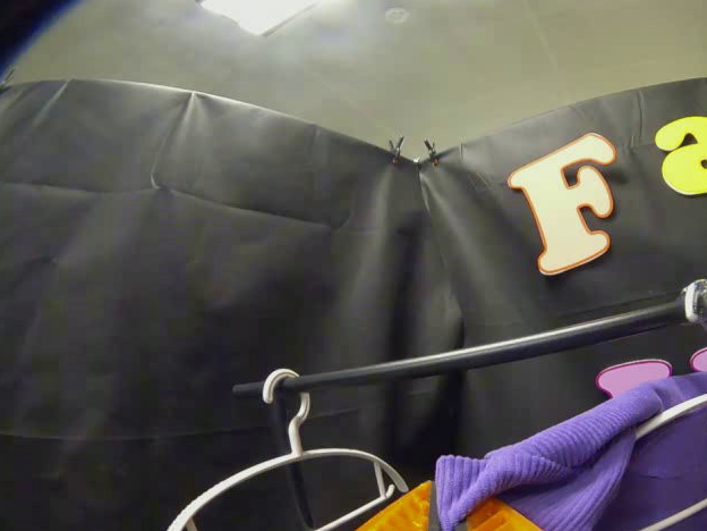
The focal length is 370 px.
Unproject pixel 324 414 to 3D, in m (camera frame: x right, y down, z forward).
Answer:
(-0.053, 0.247, 0.499)

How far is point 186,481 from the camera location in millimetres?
338

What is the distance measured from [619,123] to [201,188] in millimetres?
855

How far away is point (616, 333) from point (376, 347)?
18.71 inches

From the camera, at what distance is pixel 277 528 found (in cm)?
37.4

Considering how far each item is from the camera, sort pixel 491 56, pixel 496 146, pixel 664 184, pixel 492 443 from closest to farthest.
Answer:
1. pixel 664 184
2. pixel 492 443
3. pixel 496 146
4. pixel 491 56

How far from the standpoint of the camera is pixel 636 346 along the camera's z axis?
0.47 m

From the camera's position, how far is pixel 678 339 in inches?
16.30

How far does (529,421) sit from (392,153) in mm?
817

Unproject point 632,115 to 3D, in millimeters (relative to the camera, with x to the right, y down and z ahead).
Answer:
(585, -425, 575)

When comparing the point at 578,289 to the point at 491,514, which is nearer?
the point at 491,514

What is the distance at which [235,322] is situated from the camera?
0.49 meters

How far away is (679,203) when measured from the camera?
0.46 meters

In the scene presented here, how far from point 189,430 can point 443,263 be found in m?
0.69

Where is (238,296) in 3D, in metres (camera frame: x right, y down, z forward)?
(-0.172, 0.047, 0.517)

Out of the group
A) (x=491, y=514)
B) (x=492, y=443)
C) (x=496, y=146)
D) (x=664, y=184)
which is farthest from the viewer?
(x=496, y=146)

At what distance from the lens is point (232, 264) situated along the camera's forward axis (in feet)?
1.75

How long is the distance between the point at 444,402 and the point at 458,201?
552mm

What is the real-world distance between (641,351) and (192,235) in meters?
0.77

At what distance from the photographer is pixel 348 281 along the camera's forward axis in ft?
2.15

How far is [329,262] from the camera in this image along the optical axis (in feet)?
2.13

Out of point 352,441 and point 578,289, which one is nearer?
point 352,441

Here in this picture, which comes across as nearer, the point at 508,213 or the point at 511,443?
the point at 511,443
